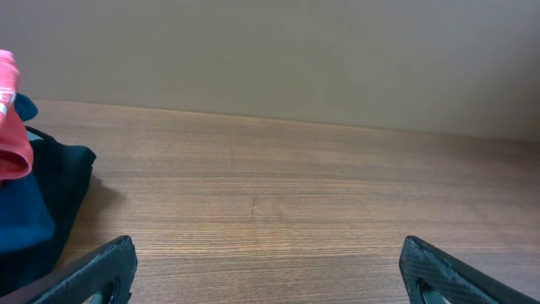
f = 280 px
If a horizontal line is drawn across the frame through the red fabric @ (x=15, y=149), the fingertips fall below it.
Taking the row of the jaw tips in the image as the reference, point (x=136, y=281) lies below it.
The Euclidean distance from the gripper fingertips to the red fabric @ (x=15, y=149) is 8.4 inches.
